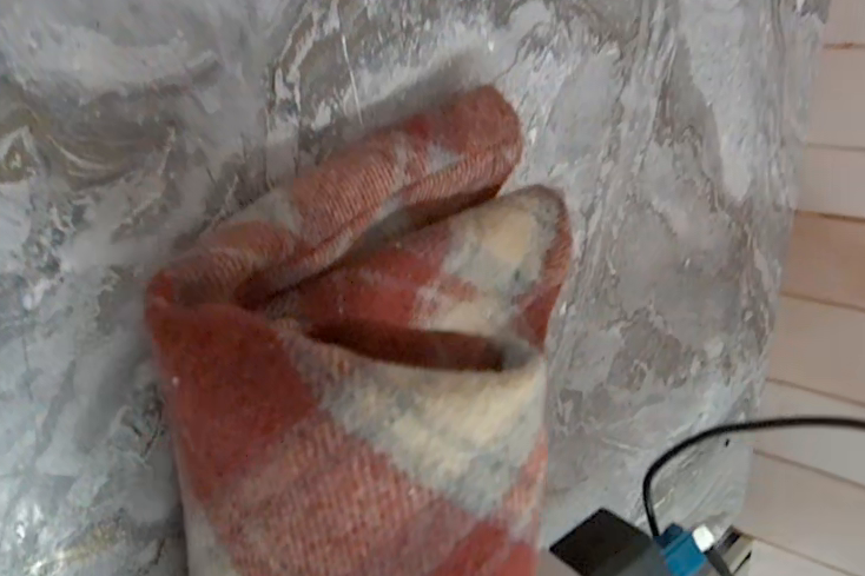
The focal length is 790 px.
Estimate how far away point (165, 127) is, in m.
0.196
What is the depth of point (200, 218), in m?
0.209
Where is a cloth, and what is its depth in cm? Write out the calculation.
Location: (350, 323)
Edge pixels: (187, 561), (538, 520)
Size in the image = √((538 − 187)² + (561 − 520)²) = 353 px
Real size ≈ 9.1 cm
Depth = focal length × real size ÷ size in the image = 790 × 9.1 ÷ 353 = 20.4 cm
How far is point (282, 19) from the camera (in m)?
0.214
